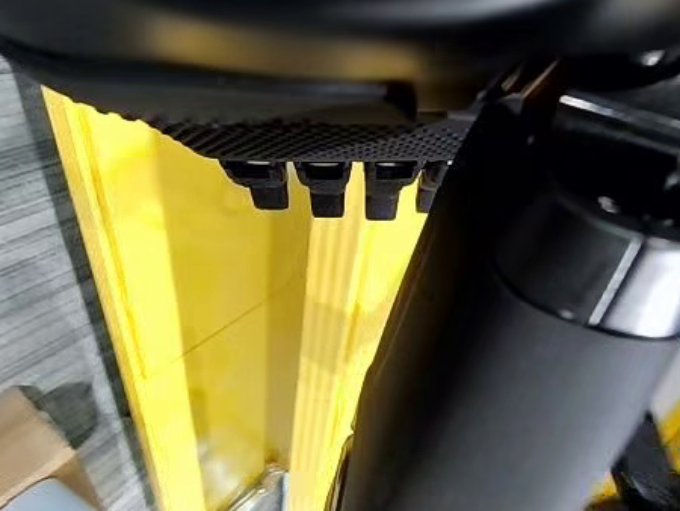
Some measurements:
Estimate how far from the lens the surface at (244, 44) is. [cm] 4.3 cm
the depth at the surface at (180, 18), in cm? 4.2 cm
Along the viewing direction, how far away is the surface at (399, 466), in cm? 7.1 cm
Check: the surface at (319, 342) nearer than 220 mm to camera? no
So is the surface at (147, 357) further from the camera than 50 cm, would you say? yes
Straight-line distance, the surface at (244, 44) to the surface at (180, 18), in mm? 6 mm
